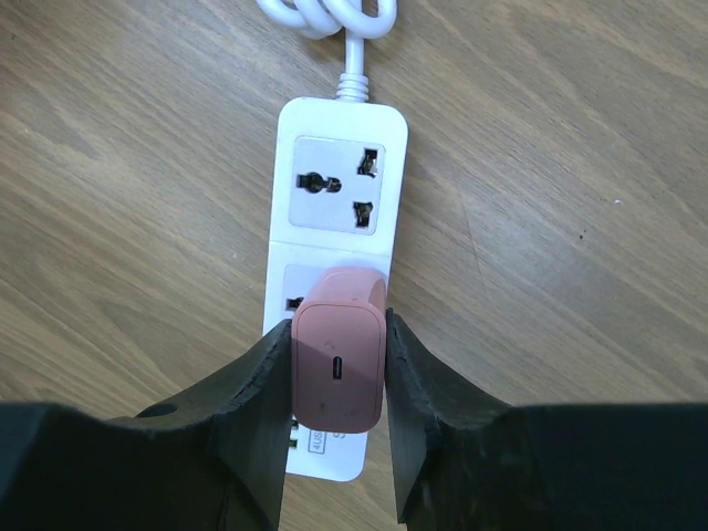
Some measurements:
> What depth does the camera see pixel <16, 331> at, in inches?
About 8.9 in
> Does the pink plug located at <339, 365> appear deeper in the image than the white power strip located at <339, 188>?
No
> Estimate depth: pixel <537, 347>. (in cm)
About 20.1 cm
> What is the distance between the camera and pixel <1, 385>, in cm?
About 23.4 cm
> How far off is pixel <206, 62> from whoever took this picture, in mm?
About 188 mm
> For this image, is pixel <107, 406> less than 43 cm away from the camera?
Yes
